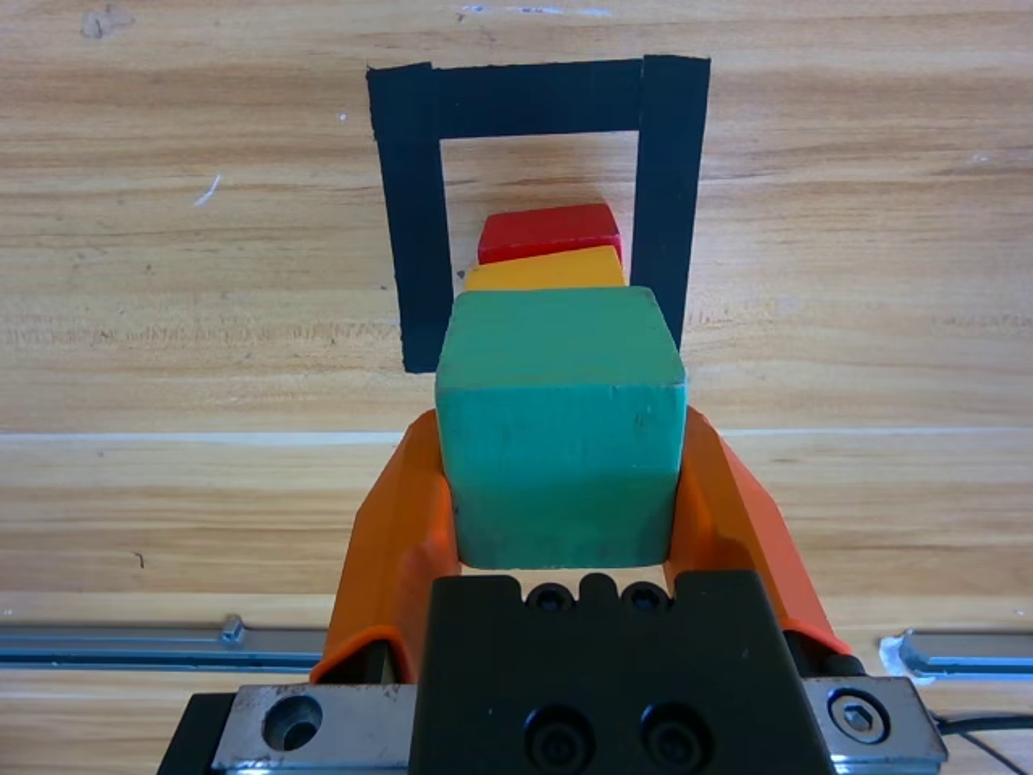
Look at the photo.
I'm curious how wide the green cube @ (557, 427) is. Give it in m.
0.041
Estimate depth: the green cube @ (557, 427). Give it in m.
0.106
